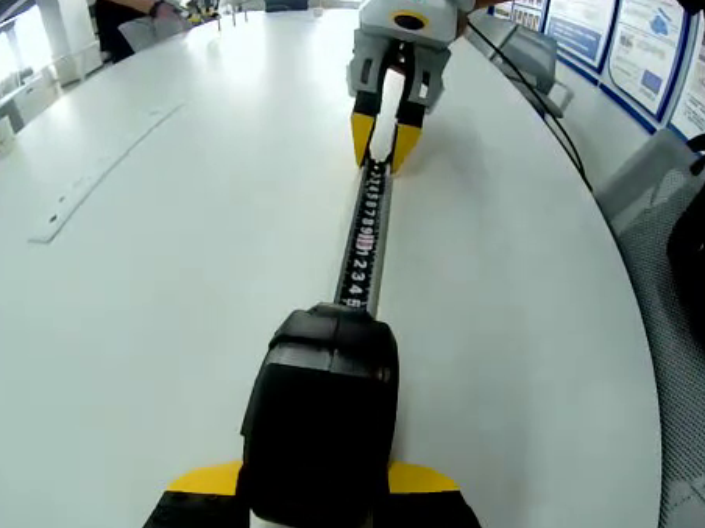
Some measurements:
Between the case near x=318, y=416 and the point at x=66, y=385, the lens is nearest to the case near x=318, y=416.
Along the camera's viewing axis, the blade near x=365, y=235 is 0.24 metres out.
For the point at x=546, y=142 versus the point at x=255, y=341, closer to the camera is the point at x=255, y=341.
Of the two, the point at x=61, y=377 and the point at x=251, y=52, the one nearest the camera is the point at x=61, y=377.
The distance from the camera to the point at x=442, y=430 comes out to 0.16 metres.
